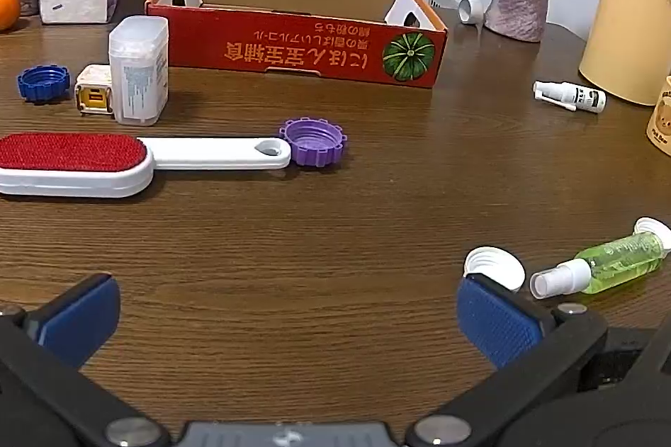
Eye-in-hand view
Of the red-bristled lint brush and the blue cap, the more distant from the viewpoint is the blue cap.
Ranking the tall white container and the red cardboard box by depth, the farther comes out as the red cardboard box.
